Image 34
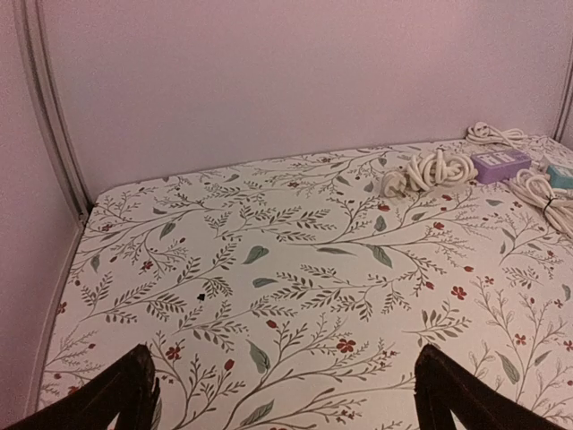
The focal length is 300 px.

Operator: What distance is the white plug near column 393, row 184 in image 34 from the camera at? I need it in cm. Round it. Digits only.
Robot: 38
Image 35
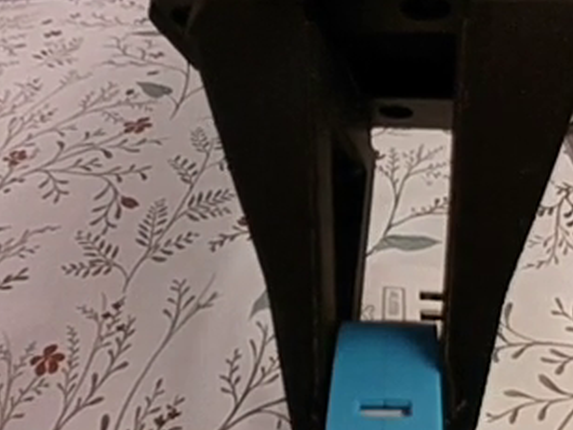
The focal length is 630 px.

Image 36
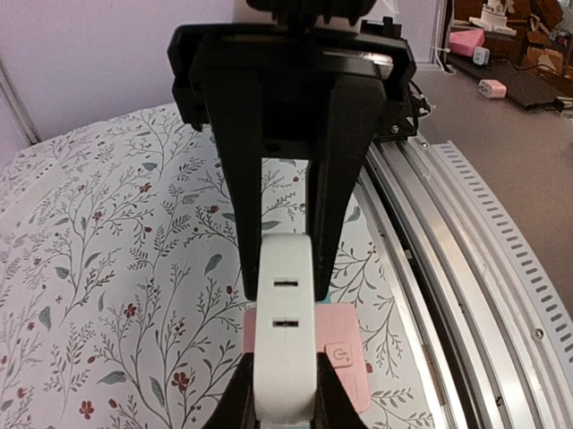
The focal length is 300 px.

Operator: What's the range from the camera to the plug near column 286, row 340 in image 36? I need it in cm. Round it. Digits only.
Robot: 8
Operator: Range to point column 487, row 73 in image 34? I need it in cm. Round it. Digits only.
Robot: 50
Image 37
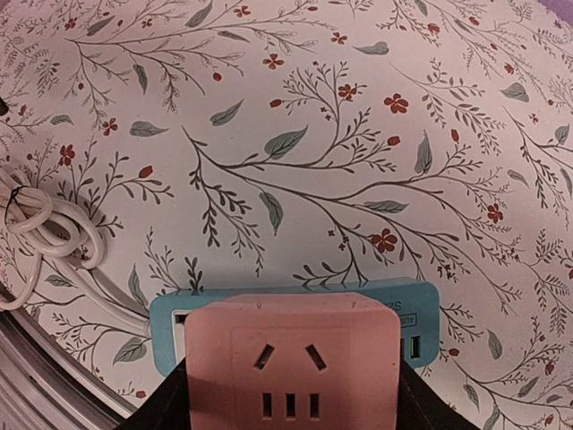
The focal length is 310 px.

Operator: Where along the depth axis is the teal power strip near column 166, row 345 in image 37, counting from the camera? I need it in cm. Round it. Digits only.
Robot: 15
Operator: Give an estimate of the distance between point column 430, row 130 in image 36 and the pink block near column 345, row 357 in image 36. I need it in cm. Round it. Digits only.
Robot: 39
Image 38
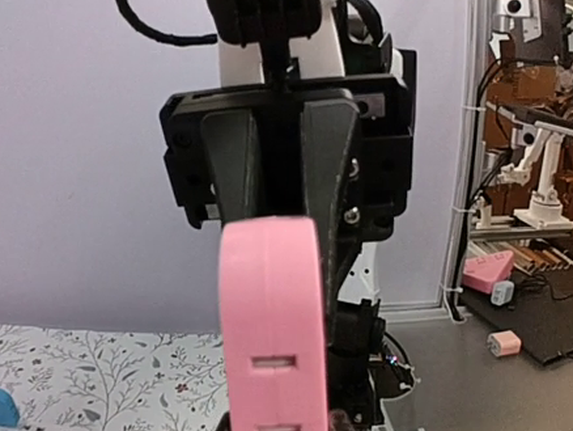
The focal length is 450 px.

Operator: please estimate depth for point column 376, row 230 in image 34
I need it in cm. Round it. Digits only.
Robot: 34
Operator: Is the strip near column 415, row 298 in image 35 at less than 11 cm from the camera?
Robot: no
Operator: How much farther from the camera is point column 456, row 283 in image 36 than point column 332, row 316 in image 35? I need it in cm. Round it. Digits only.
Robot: 14
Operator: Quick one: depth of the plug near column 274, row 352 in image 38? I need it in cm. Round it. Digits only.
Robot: 7
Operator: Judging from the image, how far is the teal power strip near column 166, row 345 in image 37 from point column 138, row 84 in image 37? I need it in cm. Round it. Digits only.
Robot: 19
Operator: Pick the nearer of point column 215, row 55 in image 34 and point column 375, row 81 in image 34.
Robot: point column 215, row 55 in image 34
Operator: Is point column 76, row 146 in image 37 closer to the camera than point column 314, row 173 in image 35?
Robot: no
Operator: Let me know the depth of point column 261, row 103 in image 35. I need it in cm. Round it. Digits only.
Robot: 9
